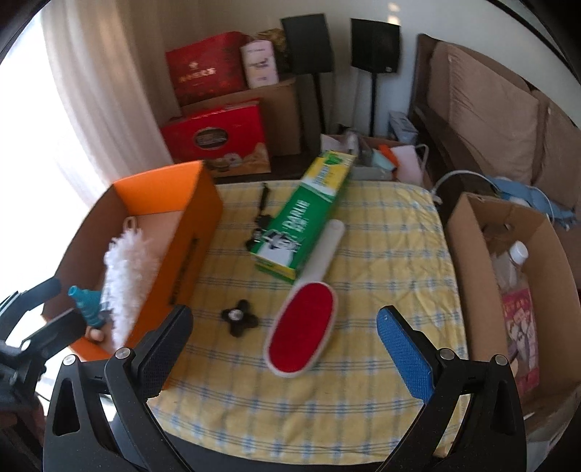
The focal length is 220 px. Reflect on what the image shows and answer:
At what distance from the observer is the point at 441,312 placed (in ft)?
0.68

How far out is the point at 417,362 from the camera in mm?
62

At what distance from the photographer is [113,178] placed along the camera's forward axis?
36.5cm

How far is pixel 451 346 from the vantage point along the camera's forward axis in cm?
18.1

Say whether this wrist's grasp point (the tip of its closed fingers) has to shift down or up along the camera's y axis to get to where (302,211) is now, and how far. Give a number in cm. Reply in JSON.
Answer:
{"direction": "up", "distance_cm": 7.3}

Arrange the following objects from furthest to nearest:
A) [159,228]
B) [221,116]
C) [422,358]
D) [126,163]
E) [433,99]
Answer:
[433,99] > [221,116] > [126,163] > [159,228] > [422,358]

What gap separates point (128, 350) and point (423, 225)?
0.36 m

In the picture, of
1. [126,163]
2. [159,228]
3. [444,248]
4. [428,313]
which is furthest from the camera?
[126,163]

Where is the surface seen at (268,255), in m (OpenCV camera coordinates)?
(-0.017, 0.016, 0.242)

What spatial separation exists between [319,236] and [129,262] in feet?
0.80

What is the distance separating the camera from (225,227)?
0.34 m

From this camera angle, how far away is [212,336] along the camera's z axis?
23.4 cm

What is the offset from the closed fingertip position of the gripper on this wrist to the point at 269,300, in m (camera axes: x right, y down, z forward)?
(-0.019, 0.033, 0.126)

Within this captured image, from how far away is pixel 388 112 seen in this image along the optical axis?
851mm

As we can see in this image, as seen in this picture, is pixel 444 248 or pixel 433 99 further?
pixel 433 99

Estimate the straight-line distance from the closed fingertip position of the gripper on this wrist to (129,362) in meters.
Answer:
0.09

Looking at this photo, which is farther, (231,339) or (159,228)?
(159,228)

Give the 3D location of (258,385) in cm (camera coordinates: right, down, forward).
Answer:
(-2.7, 14.9, 19.4)

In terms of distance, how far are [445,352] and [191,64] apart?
775mm

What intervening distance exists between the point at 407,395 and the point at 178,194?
0.43 m

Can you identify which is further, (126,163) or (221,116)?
(221,116)

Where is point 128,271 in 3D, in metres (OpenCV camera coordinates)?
(-0.192, 0.037, 0.224)

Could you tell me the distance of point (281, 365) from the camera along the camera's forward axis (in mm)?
186

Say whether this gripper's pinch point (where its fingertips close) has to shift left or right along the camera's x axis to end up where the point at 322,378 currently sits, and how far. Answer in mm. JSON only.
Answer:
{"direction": "right", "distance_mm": 37}

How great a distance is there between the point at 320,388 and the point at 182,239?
21.5 cm

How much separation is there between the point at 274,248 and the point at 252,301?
2.78 inches

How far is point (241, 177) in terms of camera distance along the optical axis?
2.328ft
